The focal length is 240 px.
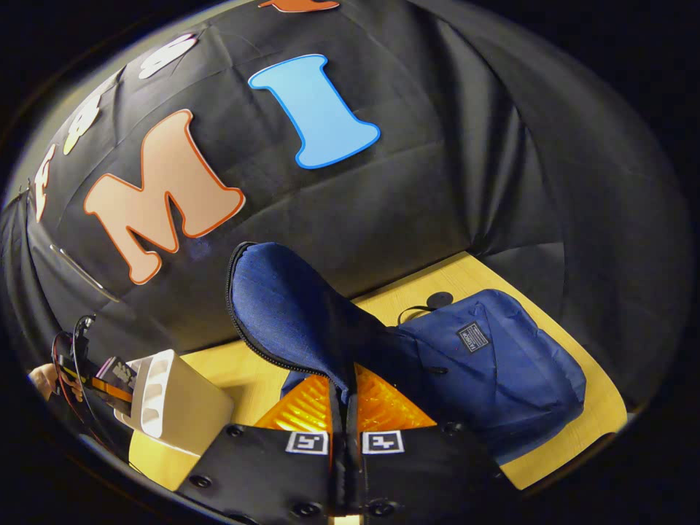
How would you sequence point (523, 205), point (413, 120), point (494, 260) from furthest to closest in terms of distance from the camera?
point (494, 260)
point (523, 205)
point (413, 120)

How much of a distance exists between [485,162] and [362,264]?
365 millimetres

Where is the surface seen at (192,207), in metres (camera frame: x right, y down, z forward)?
(-0.291, -0.118, 0.349)

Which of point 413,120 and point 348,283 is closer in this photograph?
point 413,120

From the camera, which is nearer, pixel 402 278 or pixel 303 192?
pixel 303 192

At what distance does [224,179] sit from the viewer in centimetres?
34.2

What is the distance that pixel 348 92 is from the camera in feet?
1.01

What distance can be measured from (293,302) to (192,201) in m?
0.37

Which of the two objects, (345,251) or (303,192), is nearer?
(303,192)

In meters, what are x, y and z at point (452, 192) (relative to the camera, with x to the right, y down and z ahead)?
(0.207, -0.163, 0.421)

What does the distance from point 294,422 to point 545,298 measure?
54.8cm

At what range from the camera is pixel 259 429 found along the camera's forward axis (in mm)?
61

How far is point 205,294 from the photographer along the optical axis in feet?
1.48

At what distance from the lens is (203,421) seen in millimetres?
258

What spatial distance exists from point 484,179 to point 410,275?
303 mm

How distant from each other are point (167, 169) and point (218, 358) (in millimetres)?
558

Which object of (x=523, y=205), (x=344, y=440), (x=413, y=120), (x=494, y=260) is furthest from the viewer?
(x=494, y=260)

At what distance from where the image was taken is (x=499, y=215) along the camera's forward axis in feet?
1.46

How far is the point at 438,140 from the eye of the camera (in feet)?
1.19

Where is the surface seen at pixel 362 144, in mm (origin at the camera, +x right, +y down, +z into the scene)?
(22, -229, 353)

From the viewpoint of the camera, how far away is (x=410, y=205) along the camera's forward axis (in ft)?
1.38

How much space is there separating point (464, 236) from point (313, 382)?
0.49 meters

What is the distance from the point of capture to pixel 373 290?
1.755ft
